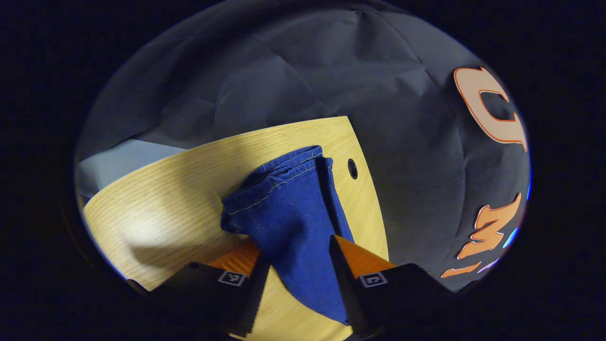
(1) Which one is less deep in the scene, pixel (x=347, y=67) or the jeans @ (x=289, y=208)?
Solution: the jeans @ (x=289, y=208)
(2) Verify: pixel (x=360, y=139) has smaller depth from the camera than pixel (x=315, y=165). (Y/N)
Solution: N
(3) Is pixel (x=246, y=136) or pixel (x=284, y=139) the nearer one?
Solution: pixel (x=246, y=136)
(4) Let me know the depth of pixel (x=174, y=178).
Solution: about 10 centimetres
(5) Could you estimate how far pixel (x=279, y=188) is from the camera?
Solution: about 18 centimetres
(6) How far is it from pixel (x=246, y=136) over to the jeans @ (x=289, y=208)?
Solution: about 11 centimetres
